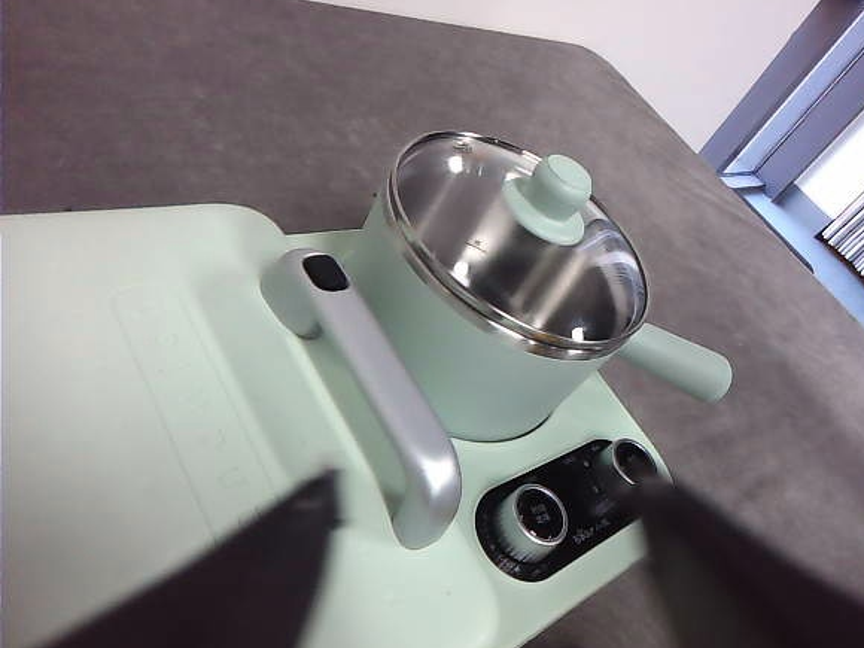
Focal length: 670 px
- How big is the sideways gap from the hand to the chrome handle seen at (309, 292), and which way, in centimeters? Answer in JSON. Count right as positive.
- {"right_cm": -7.8}
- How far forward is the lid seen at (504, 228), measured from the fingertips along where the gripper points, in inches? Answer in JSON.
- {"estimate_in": 9.0}
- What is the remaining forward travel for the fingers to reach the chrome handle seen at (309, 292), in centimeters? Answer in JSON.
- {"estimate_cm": 17.2}
